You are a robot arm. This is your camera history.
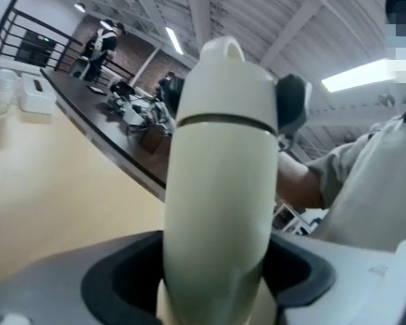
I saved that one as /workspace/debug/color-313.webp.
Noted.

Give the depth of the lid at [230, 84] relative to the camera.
That's 7.9 cm.

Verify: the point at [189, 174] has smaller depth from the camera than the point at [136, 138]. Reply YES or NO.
YES

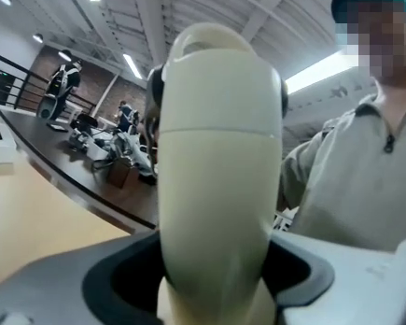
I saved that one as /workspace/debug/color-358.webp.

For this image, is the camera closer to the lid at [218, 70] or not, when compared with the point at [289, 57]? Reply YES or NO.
YES

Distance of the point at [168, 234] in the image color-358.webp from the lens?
That's 7.6 cm.

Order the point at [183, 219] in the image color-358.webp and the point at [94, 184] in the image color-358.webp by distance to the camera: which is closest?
The point at [183, 219] in the image color-358.webp, by the look of it.

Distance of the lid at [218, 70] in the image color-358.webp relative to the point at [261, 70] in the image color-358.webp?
~2.3 cm

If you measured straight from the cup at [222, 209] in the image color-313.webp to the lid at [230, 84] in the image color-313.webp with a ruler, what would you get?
It comes to 7.3 cm.

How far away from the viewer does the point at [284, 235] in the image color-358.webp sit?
Roughly 8.0 cm from the viewpoint.

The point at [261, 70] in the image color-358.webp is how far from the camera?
Estimated at 6.0 cm.

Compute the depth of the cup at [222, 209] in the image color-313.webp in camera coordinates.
Its depth is about 7.2 cm.

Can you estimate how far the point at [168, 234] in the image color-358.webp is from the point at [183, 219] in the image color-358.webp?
Around 1.9 cm.

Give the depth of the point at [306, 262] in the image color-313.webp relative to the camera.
Maybe 5.3 cm.

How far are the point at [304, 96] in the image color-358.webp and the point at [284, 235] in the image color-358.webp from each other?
Straight line: 296.3 cm.

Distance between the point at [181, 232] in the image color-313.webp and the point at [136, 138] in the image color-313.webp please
About 74.8 cm apart.

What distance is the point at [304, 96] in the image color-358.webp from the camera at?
The depth is 208.0 cm.

